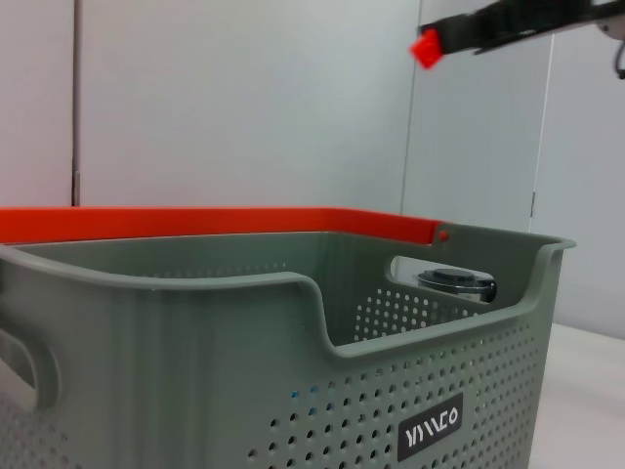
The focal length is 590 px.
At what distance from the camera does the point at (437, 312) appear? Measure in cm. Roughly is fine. 53
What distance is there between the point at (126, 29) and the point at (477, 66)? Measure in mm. 520
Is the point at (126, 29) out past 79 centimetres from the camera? no
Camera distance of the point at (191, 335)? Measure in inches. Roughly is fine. 8
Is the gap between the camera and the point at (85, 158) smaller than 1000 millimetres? yes
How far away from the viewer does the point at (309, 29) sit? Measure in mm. 592
